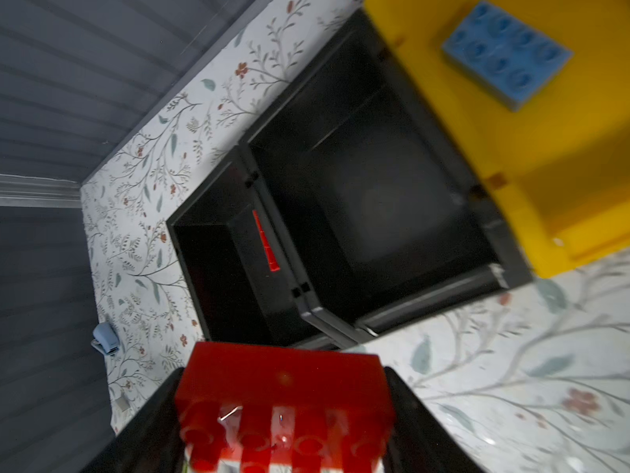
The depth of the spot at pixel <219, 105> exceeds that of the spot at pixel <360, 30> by 16.1 cm.
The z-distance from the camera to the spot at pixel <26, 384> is 44.6 cm.
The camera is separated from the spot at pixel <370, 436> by 7.4 cm.
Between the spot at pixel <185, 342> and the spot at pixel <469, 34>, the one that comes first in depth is the spot at pixel <469, 34>.
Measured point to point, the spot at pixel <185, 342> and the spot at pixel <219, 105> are 31.6 cm apart.
